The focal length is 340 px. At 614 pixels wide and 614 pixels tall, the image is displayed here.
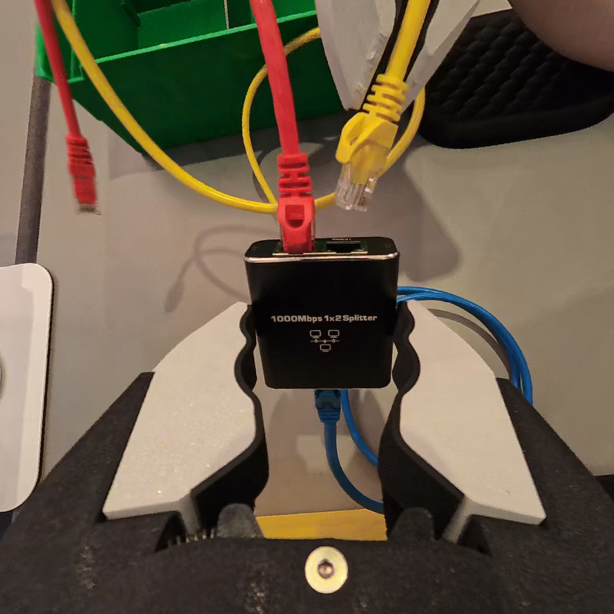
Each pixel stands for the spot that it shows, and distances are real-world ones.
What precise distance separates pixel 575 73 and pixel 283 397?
0.38 metres

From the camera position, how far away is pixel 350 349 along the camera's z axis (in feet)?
0.43

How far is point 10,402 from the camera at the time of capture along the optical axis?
327mm

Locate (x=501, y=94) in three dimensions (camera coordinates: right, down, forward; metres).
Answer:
(0.172, -0.184, 0.304)

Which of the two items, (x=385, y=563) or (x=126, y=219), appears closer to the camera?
(x=385, y=563)

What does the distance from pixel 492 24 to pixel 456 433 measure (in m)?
0.41

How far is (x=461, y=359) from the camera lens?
0.09 metres

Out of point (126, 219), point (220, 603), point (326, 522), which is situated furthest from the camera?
point (126, 219)

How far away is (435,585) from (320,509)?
24.6 cm

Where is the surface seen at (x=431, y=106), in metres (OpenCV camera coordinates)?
(0.112, -0.177, 0.314)

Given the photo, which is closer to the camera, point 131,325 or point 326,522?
point 326,522

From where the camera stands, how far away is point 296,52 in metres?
0.28

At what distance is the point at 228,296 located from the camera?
321mm

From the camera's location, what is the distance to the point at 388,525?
9.30 inches

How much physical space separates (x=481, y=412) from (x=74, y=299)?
1.247ft

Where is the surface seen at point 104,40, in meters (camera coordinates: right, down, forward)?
(-0.193, -0.252, 0.364)

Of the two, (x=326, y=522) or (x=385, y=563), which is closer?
(x=385, y=563)

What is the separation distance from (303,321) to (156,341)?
23.9 cm

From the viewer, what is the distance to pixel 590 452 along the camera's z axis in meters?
0.23

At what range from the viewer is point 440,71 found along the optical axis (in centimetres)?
32.2

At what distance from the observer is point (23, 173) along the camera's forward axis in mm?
404

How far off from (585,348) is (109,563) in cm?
32.0

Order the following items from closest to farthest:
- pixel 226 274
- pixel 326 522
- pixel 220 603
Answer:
pixel 220 603
pixel 326 522
pixel 226 274
